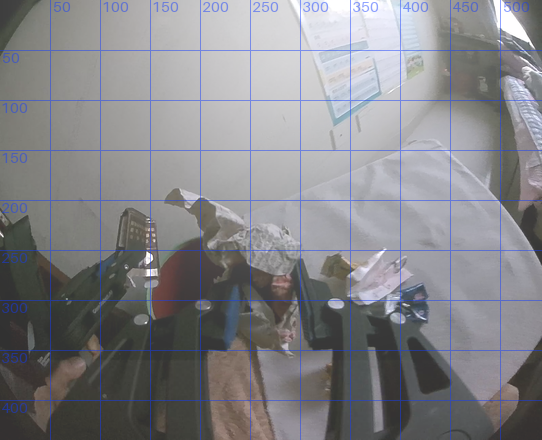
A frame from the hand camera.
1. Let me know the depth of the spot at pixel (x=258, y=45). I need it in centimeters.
42.1 centimeters, roughly.
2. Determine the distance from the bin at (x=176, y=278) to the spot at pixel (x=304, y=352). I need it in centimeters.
Roughly 34.6 centimeters in a straight line.
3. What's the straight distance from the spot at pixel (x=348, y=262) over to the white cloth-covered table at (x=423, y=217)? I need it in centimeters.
Somewhere around 17.9 centimeters.
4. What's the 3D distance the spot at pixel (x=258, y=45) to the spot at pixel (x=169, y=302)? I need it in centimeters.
I'd say 68.5 centimeters.
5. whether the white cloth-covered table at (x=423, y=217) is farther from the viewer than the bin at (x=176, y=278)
No.
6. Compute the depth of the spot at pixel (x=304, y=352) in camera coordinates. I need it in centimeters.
23.9 centimeters.
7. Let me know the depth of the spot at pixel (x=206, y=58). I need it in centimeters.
Roughly 37.8 centimeters.
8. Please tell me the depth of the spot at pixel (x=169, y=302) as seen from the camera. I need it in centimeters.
It's about 41.3 centimeters away.
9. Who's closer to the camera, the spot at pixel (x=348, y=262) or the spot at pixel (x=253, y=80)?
The spot at pixel (x=348, y=262) is nearer.
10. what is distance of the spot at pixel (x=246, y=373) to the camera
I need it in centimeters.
Somewhere near 23.2 centimeters.
